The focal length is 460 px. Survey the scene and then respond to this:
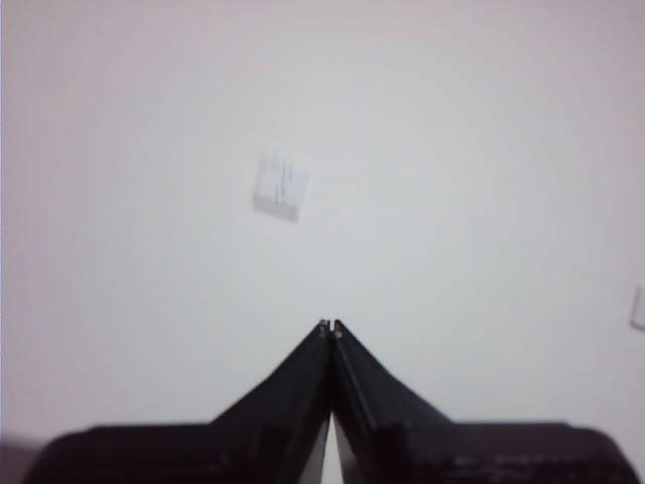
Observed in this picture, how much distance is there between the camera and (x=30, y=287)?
76.9 cm

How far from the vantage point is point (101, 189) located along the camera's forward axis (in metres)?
0.789

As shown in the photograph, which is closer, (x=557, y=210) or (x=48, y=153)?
(x=48, y=153)

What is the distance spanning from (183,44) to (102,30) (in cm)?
13.3

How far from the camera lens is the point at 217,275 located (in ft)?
2.717

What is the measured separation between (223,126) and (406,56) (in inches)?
14.69

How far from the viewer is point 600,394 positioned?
0.952m

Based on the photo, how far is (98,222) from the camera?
79.0 cm

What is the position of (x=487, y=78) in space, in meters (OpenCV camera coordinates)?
(0.310, -0.325, 0.907)

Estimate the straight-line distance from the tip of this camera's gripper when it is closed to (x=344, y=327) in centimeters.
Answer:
0.5

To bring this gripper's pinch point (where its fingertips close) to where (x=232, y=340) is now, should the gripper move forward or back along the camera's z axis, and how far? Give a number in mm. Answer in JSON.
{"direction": "forward", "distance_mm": 694}

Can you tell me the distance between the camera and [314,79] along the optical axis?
0.851 metres

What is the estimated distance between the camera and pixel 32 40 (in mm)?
758

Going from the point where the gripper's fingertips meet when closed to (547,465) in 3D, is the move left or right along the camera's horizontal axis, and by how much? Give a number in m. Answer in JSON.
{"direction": "right", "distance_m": 0.025}

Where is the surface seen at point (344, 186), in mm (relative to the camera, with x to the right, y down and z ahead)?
(27, -107, 866)

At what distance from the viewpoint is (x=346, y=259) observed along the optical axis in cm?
86.7

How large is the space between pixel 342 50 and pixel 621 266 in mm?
727

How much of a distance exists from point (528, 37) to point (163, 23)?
0.695m

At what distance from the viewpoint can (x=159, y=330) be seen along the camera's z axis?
807 millimetres

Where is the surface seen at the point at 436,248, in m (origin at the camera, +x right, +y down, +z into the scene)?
(0.210, 0.012, 0.898)

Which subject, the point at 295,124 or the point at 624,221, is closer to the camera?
the point at 295,124

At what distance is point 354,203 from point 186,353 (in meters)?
0.408

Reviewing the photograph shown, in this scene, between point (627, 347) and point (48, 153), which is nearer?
point (48, 153)

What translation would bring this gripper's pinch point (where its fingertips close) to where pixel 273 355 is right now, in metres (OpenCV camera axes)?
(-0.103, 0.180, 0.704)

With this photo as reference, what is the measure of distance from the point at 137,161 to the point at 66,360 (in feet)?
1.174
